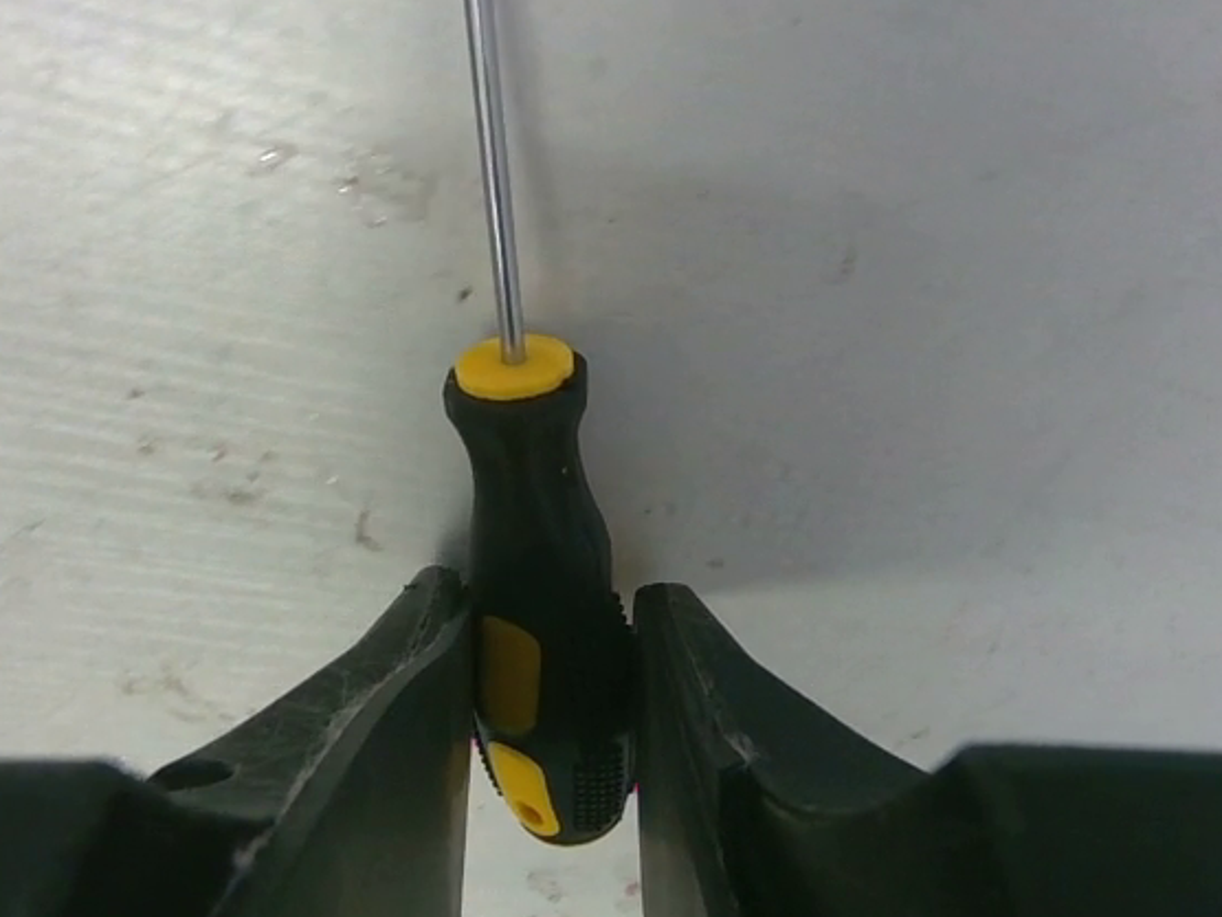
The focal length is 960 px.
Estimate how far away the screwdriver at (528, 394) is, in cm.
12.3
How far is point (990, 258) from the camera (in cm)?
11.9
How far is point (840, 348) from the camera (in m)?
0.127
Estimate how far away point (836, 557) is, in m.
0.151
